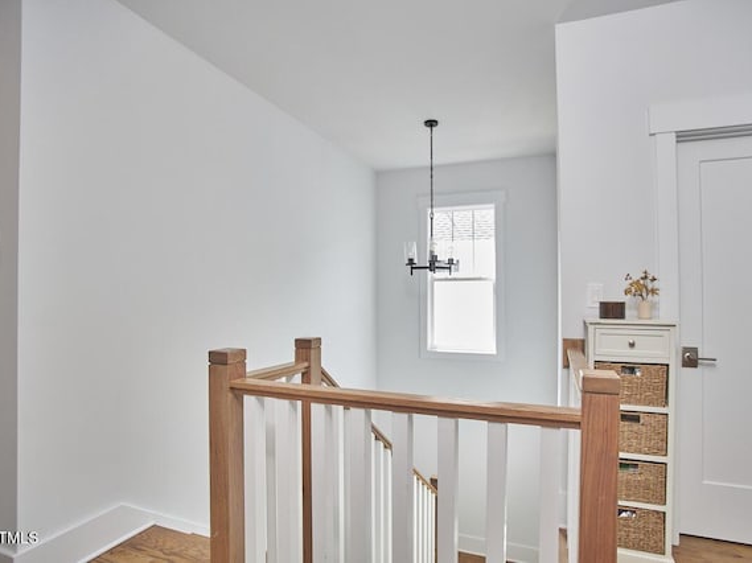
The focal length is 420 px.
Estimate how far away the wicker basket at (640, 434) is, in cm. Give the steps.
Edge pixels: (619, 434), (668, 434)
Physical size ≈ 20.5 cm
Apparent size = 668 − 619 = 49 px
Distance from the camera = focal length × physical size ÷ apparent size = 420 × 20.5 ÷ 49 = 175.7 cm
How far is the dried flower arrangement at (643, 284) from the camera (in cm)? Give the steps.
Edge pixels: (624, 289), (659, 289)
Physical size ≈ 16.8 cm
Apparent size = 659 − 624 = 35 px
Distance from the camera = focal length × physical size ÷ apparent size = 420 × 16.8 ÷ 35 = 201.6 cm
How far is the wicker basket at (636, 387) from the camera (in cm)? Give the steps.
Edge pixels: (594, 367), (669, 370)
Physical size ≈ 31.6 cm
Apparent size = √((669 − 594)² + (370 − 367)²) = 75 px
Distance from the camera = focal length × physical size ÷ apparent size = 420 × 31.6 ÷ 75 = 177.0 cm
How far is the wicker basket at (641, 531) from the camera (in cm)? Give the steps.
Edge pixels: (617, 531), (665, 531)
Physical size ≈ 20.1 cm
Apparent size = 665 − 617 = 48 px
Distance from the camera = focal length × physical size ÷ apparent size = 420 × 20.1 ÷ 48 = 175.9 cm
